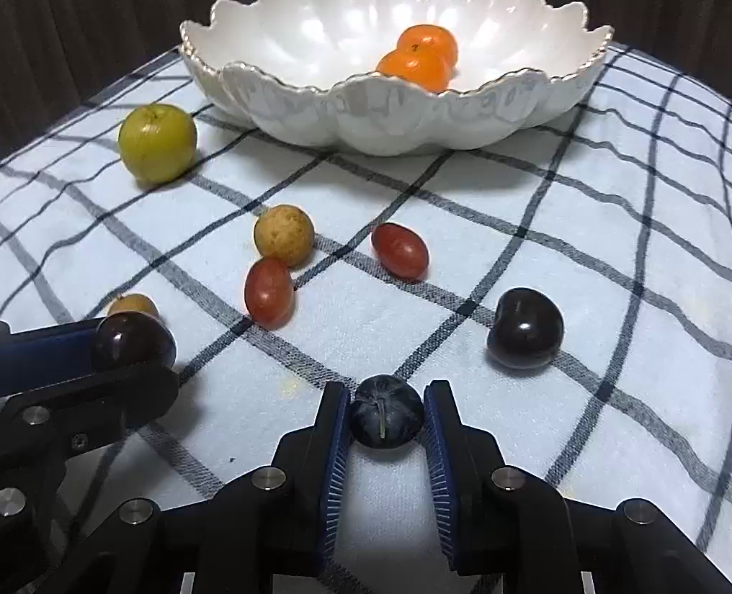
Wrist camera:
Q1. Which of the spot at x=623, y=184 and the spot at x=653, y=351 is the camera farther from?
A1. The spot at x=623, y=184

Q2. Determine whether the spot at x=346, y=406 is located at a distance greater than 7.3 inches from the camera. Answer yes or no.
A2. No

Q3. What's the depth to the spot at x=457, y=118?
A3. 7.2 inches

